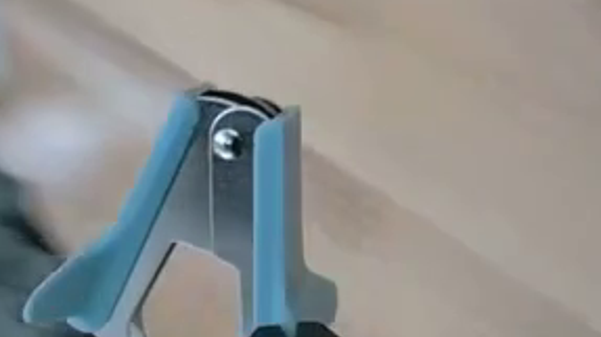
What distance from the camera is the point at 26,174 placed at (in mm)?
505

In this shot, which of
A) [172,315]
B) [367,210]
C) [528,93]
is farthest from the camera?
[172,315]

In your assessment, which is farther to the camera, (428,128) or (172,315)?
(172,315)

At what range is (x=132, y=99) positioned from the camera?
338mm

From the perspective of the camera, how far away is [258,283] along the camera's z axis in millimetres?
114

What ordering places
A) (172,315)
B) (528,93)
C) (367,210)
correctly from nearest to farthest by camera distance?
(528,93), (367,210), (172,315)

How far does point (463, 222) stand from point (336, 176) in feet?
0.17

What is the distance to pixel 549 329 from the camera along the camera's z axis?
0.18m

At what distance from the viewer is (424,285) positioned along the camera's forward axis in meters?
0.22

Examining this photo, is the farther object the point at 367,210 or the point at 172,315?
the point at 172,315

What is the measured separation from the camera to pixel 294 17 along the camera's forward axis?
0.769 feet

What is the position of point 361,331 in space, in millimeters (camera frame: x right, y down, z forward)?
(21, 59, 244)

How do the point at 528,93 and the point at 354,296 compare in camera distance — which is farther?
the point at 354,296

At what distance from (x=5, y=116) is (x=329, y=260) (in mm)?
361

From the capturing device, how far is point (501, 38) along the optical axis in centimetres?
17.9

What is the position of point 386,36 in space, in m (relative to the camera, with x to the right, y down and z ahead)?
(0.024, -0.038, 0.207)

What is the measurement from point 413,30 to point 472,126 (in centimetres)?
3.2

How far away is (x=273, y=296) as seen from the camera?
4.42 inches

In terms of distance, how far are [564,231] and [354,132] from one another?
0.241ft

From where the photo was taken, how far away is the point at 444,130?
0.20m

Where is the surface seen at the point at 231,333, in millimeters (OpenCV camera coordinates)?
(-33, 79, 316)

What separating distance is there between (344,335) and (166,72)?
142 millimetres
